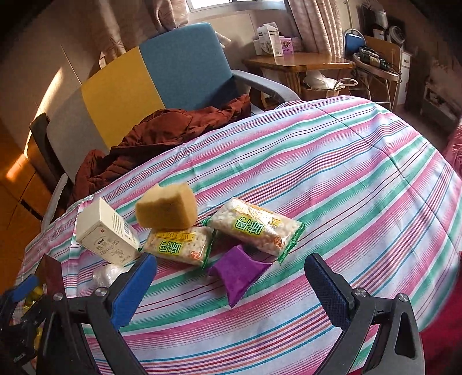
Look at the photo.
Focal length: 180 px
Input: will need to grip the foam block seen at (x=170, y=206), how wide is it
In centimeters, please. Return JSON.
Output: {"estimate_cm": 5.6}
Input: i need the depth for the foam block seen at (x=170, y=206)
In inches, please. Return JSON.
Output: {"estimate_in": 8.2}
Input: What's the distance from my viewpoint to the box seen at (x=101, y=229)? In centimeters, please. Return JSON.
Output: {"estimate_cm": 17.2}
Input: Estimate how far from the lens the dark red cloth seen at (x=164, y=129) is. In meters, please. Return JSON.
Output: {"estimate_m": 0.452}
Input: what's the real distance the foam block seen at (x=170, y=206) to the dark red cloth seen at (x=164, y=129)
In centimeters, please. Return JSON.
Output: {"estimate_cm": 34.2}
